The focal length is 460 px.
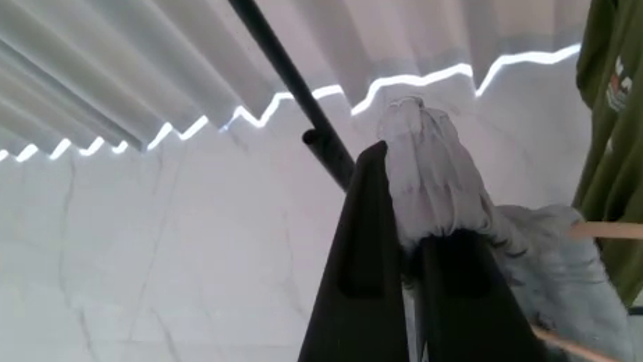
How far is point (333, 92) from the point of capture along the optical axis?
162.5 centimetres

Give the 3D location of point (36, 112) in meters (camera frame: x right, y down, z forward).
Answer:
(-1.075, -0.264, 1.777)

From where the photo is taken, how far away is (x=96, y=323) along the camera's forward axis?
1538mm

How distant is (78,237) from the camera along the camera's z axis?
5.776 feet

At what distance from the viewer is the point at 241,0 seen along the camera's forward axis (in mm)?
409

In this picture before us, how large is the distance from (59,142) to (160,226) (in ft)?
2.36

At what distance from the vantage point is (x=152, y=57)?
4.709 feet

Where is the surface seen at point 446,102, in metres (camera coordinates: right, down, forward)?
(0.405, -0.255, 1.424)

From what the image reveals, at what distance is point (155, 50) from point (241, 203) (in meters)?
0.56

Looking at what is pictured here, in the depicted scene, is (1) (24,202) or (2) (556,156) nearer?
(2) (556,156)

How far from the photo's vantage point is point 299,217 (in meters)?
1.44

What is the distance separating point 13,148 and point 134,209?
0.77m

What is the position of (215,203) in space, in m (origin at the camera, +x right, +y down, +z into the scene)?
(-0.363, 0.078, 1.595)

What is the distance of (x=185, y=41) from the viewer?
4.575 ft

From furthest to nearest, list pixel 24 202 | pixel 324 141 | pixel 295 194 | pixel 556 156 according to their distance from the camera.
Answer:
1. pixel 24 202
2. pixel 295 194
3. pixel 556 156
4. pixel 324 141

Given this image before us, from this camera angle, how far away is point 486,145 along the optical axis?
130.2cm

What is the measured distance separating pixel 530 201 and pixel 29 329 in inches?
66.24

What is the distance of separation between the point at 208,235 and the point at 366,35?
83.7cm

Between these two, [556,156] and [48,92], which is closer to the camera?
[556,156]

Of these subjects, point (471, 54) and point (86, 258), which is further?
point (86, 258)

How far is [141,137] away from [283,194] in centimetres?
69.1

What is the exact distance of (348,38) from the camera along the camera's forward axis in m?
1.38

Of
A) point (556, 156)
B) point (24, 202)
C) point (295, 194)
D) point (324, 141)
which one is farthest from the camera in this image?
point (24, 202)
